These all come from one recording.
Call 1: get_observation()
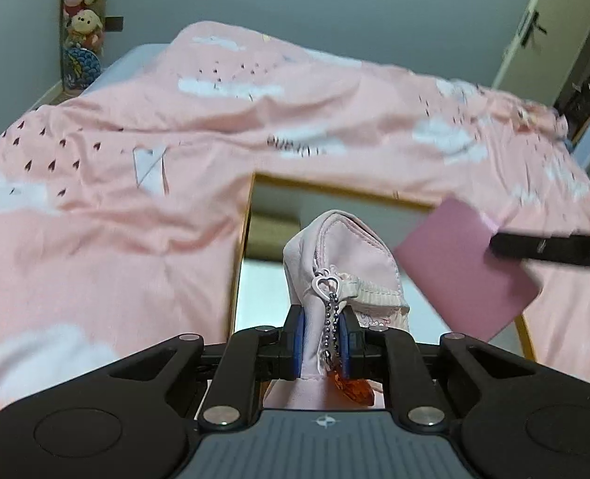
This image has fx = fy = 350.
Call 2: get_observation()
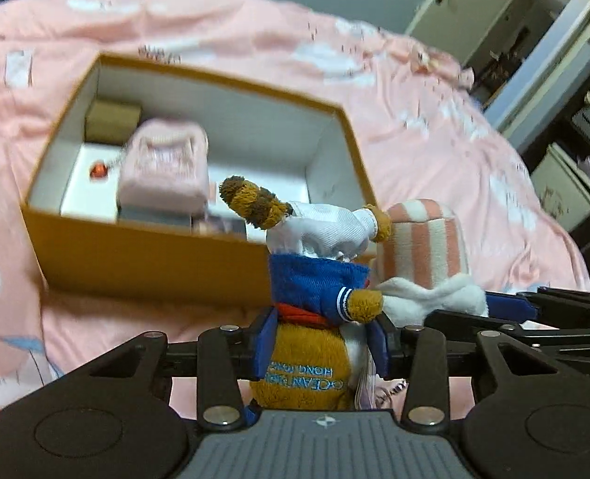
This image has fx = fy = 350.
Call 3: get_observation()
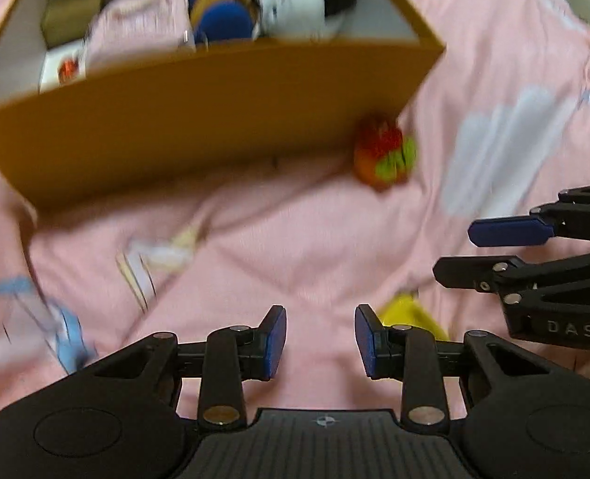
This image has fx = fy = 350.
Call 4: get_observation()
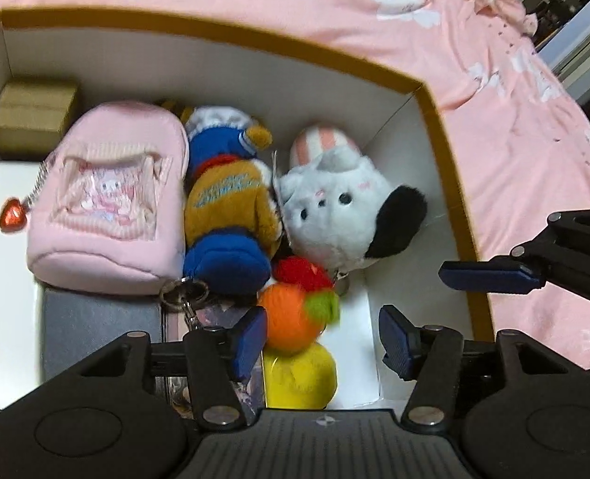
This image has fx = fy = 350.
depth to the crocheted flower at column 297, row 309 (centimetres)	19.2
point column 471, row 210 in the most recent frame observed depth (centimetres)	25.8
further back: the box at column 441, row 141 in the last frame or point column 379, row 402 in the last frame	point column 379, row 402 in the last frame
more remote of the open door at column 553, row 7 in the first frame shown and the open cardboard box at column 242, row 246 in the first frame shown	open door
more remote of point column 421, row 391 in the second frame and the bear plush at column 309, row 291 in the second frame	bear plush at column 309, row 291 in the second frame
